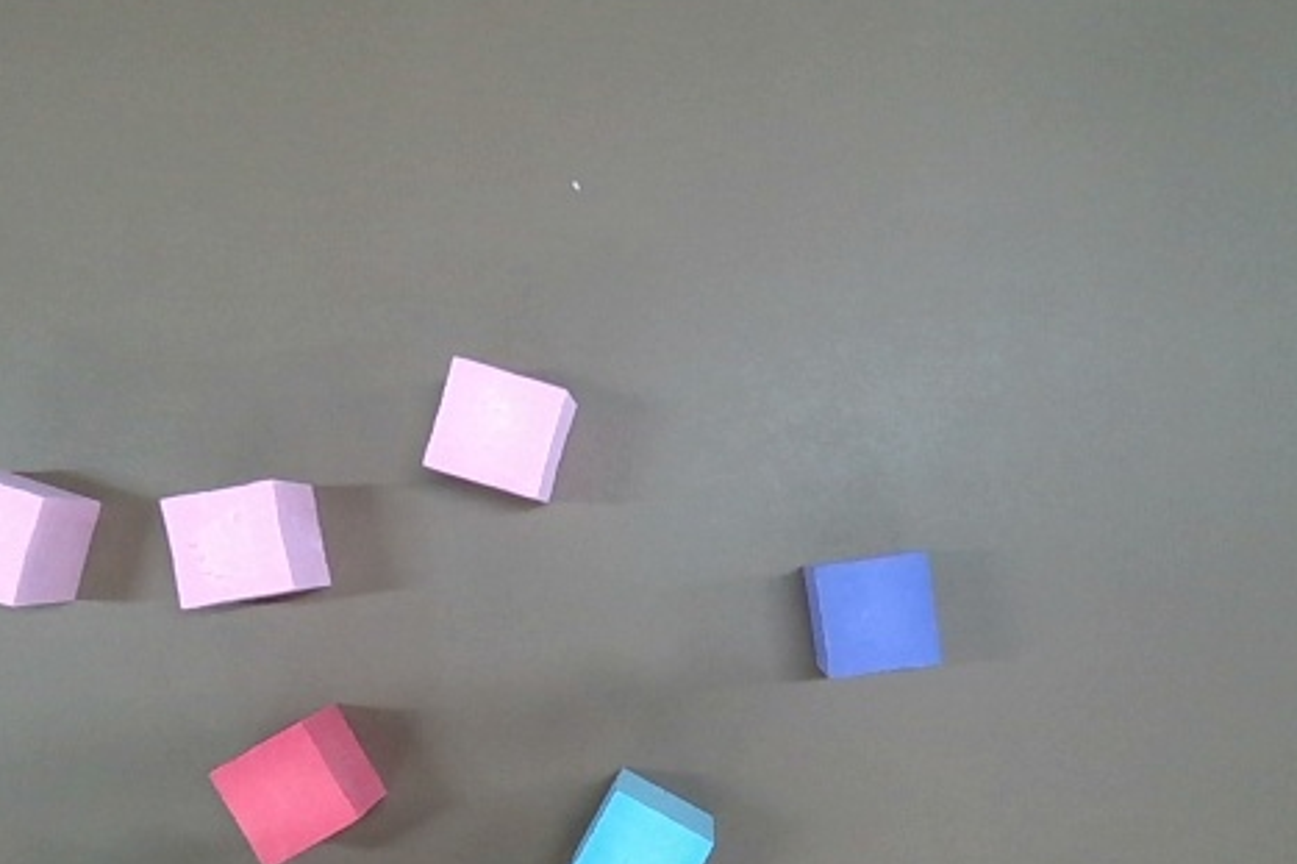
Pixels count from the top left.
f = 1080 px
What's the grasp width for the pink cube at (245, 543)? I need it in centimetres.

The physical width of the pink cube at (245, 543) comes out to 7.6 cm.

Compute the depth of the pink cube at (245, 543) in camera coordinates. I need it in centimetres.

As far as I can tell, the pink cube at (245, 543) is 56.7 cm from the camera.

